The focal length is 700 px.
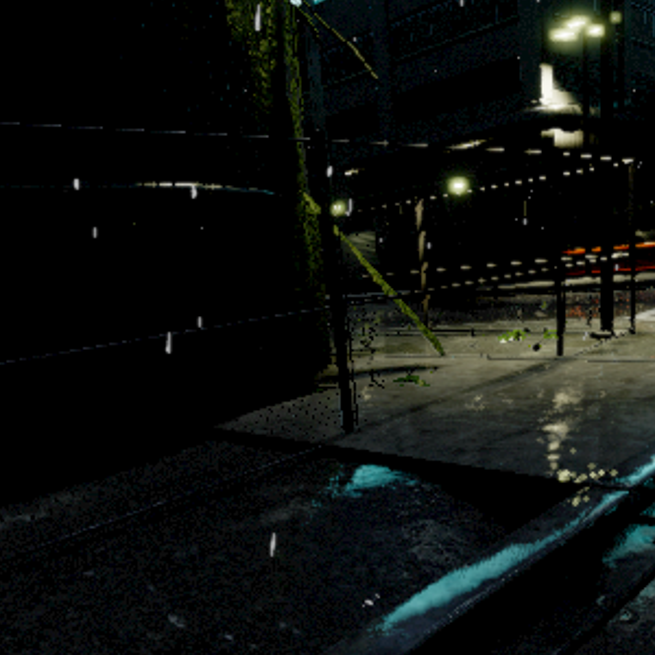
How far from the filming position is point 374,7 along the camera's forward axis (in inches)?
1469

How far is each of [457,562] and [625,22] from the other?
3829cm

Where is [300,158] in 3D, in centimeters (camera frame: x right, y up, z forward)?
(-41, 242, 1114)

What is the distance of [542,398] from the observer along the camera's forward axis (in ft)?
26.6

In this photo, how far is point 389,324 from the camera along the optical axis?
22.1 m

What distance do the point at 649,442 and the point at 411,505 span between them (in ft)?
7.06

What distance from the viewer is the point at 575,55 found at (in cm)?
3402

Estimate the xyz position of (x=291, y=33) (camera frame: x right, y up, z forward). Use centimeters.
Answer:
(-59, 466, 1254)

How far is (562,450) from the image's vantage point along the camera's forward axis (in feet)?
19.6

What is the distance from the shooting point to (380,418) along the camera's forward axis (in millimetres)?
7992

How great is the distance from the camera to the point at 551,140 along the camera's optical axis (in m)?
32.2

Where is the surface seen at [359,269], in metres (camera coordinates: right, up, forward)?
(1.81, 2.90, 40.86)

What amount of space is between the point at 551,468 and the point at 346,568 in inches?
76.0

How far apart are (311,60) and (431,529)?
34.1 feet

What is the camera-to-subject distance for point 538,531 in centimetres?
423

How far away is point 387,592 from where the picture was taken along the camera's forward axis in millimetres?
4551
